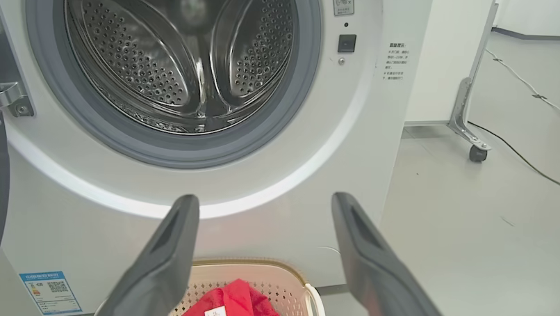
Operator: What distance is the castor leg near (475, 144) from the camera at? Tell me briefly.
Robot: The depth is 111.7 cm.
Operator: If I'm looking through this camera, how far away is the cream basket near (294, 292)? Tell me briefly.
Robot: That's 50.6 cm.
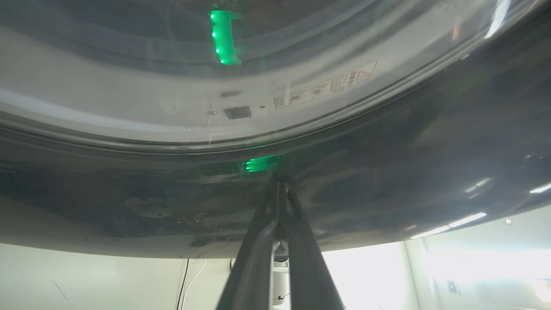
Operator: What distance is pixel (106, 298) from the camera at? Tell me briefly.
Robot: The depth is 52.1 cm.
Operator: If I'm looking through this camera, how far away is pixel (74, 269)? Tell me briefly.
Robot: That's 44.4 cm.
